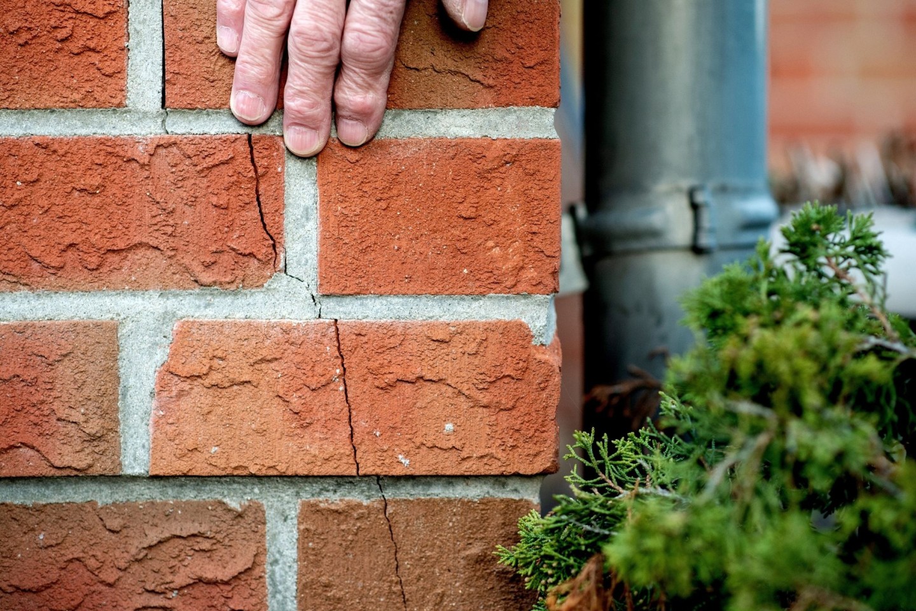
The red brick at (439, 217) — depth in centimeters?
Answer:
roughly 42.6 cm
